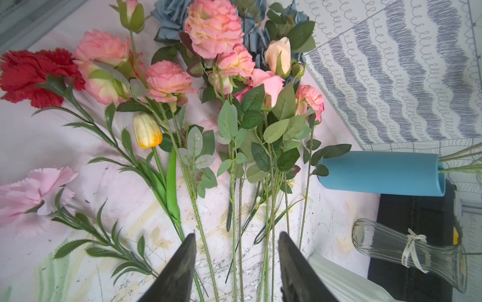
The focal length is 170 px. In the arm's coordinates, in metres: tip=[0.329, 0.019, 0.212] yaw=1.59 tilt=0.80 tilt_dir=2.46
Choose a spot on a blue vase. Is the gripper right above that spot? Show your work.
Blue vase: at (397, 173)
Where the gripper would land: (169, 197)
Error right in the image ≈ 0.381 m
Error up in the image ≈ 0.026 m
Image right, in the arm's axes = (cos(yaw), sin(yaw)) = (cos(1.59), sin(1.59)) = (-0.019, 1.000)
Image up, in the arm's axes = (-sin(yaw), cos(yaw)) = (-1.000, -0.019)
Move = error right × image right + error up × image up = 0.381 × (-0.019, 1.000) + 0.026 × (-1.000, -0.019) = (-0.033, 0.381) m
Goal = tip + move = (0.329, 0.019) + (-0.033, 0.381) = (0.296, 0.400) m
Length of the move = √((-0.033)² + 0.381²) = 0.382 m
Lined up (within 0.02 m)? 0.382 ≥ 0.02, so no
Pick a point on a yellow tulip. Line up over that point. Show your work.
Yellow tulip: at (148, 132)
Where the gripper would land: (169, 197)
Error right in the image ≈ -0.032 m
Error up in the image ≈ 0.082 m
Image right, in the arm's axes = (cos(yaw), sin(yaw)) = (cos(1.59), sin(1.59)) = (-0.019, 1.000)
Image up, in the arm's axes = (-sin(yaw), cos(yaw)) = (-1.000, -0.019)
Move = error right × image right + error up × image up = -0.032 × (-0.019, 1.000) + 0.082 × (-1.000, -0.019) = (-0.081, -0.034) m
Goal = tip + move = (0.329, 0.019) + (-0.081, -0.034) = (0.248, -0.015) m
Length of the move = √((-0.081)² + (-0.034)²) = 0.088 m
Lined up to begin with (within 0.02 m)? 0.088 ≥ 0.02, so no
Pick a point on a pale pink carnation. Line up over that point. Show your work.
Pale pink carnation: at (213, 21)
Where the gripper would land: (169, 197)
Error right in the image ≈ 0.020 m
Error up in the image ≈ 0.192 m
Image right, in the arm's axes = (cos(yaw), sin(yaw)) = (cos(1.59), sin(1.59)) = (-0.019, 1.000)
Image up, in the arm's axes = (-sin(yaw), cos(yaw)) = (-1.000, -0.019)
Move = error right × image right + error up × image up = 0.020 × (-0.019, 1.000) + 0.192 × (-1.000, -0.019) = (-0.192, 0.016) m
Goal = tip + move = (0.329, 0.019) + (-0.192, 0.016) = (0.137, 0.035) m
Length of the move = √((-0.192)² + 0.016²) = 0.193 m
Lined up to begin with (within 0.02 m)? 0.193 ≥ 0.02, so no
